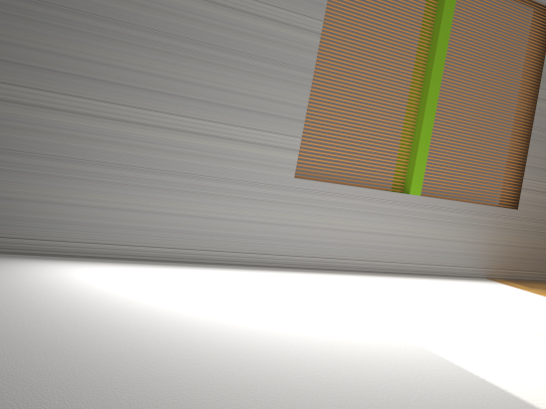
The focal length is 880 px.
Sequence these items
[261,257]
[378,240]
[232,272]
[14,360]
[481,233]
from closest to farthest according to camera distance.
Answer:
[14,360] < [232,272] < [261,257] < [378,240] < [481,233]

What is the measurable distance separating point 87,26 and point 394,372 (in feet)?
8.91

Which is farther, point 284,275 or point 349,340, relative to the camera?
point 284,275

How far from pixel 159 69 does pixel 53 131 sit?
795 mm

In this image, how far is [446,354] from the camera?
463cm

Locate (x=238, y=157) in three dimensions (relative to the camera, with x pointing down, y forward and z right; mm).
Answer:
(-325, 6092, -235)

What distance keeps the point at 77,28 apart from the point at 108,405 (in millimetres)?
2839

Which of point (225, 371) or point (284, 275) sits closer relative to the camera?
point (225, 371)

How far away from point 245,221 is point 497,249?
2.96 m

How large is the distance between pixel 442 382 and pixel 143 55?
275 centimetres

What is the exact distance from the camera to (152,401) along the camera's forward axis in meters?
3.11

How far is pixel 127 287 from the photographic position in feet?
16.0

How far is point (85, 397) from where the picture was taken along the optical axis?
119 inches

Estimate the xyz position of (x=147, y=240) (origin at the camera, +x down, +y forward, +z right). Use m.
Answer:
(0.22, 5.77, -0.80)

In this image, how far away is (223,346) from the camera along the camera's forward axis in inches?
157

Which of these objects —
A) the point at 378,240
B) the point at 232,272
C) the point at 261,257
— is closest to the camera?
the point at 232,272

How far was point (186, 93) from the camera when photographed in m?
5.74

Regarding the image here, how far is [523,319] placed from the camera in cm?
616

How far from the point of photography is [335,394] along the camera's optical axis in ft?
11.7

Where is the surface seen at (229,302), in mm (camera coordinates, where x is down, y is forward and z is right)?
(534, 4986, -236)

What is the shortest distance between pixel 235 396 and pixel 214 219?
9.26 ft

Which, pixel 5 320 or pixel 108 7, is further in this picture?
pixel 108 7

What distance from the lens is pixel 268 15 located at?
237 inches
